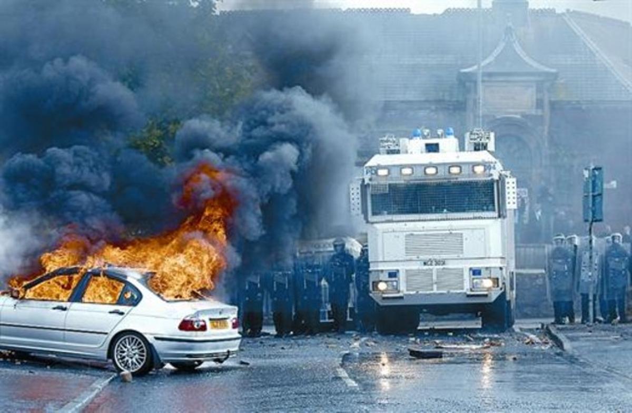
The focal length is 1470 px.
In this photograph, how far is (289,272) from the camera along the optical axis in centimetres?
2847

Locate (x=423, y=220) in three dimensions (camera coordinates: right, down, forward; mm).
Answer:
(2004, 270, 27406)

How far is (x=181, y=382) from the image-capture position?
59.7 feet

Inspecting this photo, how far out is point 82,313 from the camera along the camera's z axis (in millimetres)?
19094

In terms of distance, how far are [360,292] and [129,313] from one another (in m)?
10.8

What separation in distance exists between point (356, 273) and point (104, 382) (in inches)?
479

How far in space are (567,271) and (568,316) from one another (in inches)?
48.8

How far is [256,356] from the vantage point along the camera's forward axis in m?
22.7

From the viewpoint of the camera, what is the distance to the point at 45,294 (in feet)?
65.2

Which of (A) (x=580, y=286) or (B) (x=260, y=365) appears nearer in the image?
(B) (x=260, y=365)

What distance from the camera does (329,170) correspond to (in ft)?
94.7

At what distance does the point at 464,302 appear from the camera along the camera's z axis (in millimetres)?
27141

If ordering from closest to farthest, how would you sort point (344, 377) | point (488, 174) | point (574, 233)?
point (344, 377)
point (488, 174)
point (574, 233)

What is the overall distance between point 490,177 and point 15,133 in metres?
8.73

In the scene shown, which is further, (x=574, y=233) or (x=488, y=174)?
(x=574, y=233)

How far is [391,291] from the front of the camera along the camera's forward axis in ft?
89.3

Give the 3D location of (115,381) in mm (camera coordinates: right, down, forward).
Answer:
(-2492, 2178, 18312)

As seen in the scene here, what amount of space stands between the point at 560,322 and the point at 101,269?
14437mm

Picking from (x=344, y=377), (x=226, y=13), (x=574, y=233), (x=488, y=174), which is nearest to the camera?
(x=344, y=377)

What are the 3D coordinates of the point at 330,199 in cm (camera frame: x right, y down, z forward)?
(29, -13, 2930)

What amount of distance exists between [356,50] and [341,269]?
5.09m

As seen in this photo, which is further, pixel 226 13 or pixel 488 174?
pixel 226 13

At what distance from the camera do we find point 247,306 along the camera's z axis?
2842 cm
